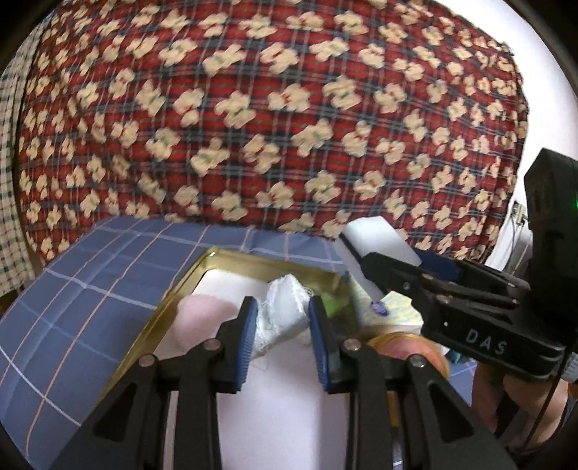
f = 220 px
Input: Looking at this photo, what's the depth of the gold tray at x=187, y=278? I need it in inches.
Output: ~9.8 in.
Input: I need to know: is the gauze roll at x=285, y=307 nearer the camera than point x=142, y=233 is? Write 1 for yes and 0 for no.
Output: 1
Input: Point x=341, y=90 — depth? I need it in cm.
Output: ~33.9 cm.
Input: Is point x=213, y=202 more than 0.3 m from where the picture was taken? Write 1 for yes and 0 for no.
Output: 1
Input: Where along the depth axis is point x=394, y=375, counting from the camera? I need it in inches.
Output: ~2.5 in.
